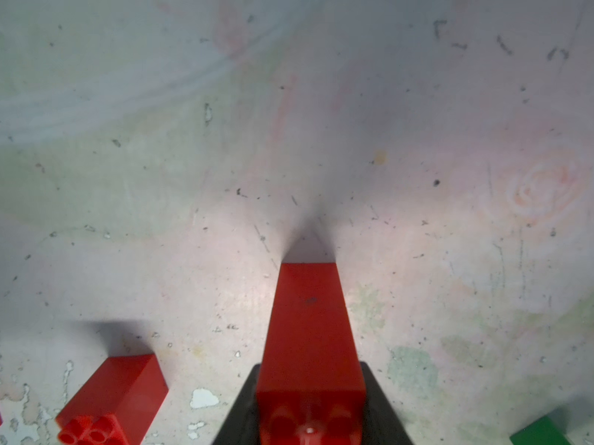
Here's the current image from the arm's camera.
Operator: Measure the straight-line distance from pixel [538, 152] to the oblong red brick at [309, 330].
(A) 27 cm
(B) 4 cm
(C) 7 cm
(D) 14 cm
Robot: D
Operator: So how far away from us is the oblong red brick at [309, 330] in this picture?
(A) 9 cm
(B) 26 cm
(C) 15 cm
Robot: A
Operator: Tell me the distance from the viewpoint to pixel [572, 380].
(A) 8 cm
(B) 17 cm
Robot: B
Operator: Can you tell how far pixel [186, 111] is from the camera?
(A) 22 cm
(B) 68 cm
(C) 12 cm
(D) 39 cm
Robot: C
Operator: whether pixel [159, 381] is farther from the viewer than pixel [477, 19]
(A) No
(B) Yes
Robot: B
